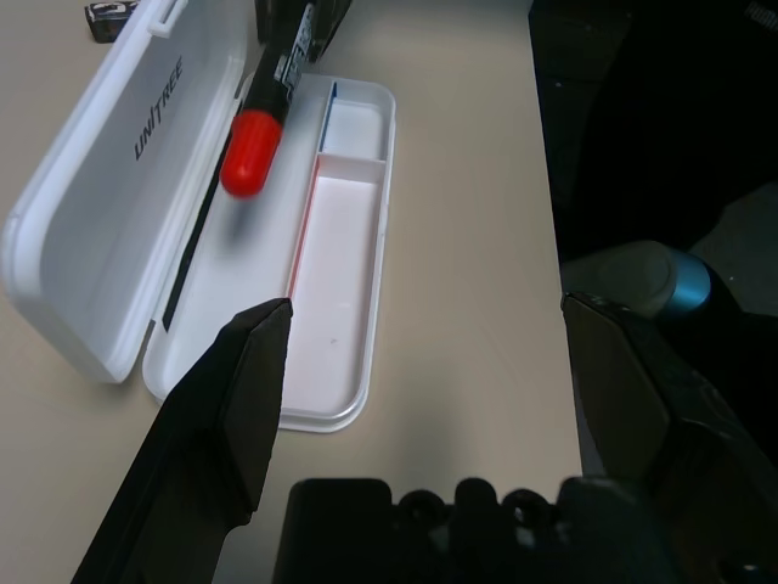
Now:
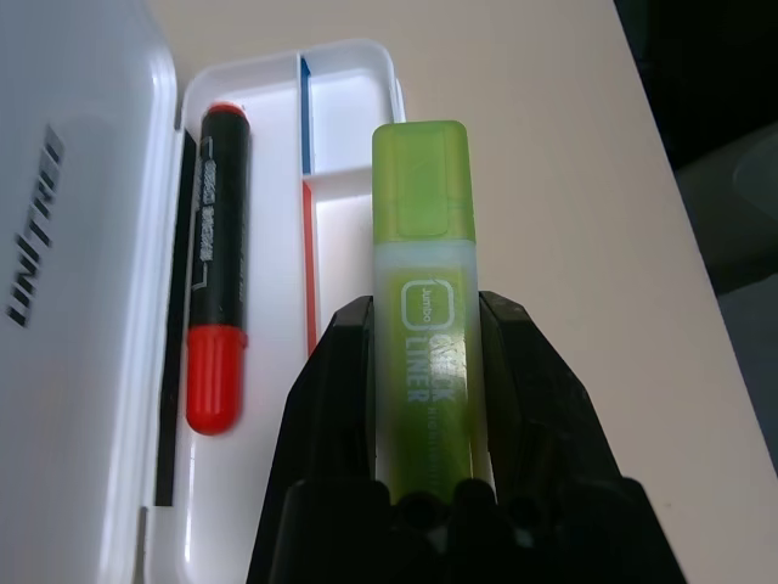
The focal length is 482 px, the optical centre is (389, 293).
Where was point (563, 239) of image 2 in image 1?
[479, 243]
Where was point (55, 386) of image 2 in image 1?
[135, 208]
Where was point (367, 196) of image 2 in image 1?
[356, 182]
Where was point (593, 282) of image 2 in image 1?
[491, 273]
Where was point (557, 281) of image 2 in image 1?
[468, 267]
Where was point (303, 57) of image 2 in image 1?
[336, 83]
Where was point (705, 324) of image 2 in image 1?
[553, 313]
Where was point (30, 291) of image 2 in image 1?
[145, 142]
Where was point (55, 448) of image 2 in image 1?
[124, 244]
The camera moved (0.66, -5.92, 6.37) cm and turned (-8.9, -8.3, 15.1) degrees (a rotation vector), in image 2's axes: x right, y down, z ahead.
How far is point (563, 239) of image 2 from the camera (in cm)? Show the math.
In image 1: (479, 243)
Lens distortion: small
Corrected for the turn = (479, 243) rotated by (8.9, 8.3, -15.1) degrees = (530, 130)
Parallax in y = 130 − 239 = -109 px
Pixels from centre = 130 − 293 = -163 px
Depth = (focal length × move down − pixels from centre × move ahead) ÷ parallax = (482 × (-5.92) − (-163) × 6.37) ÷ (-109) = (-2853.44 − (-1038.31)) ÷ (-109) = -1815.13 ÷ (-109) = 16.7 cm
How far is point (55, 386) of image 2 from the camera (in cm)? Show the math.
In image 1: (135, 208)
Lens distortion: small
Corrected for the turn = (135, 208) rotated by (8.9, 8.3, -15.1) degrees = (190, 196)
Parallax in y = 196 − 386 = -190 px
Pixels from centre = 196 − 293 = -97 px
Depth = (focal length × move down − pixels from centre × move ahead) ÷ parallax = (482 × (-5.92) − (-97) × 6.37) ÷ (-190) = (-2853.44 − (-617.89)) ÷ (-190) = -2235.55 ÷ (-190) = 11.8 cm
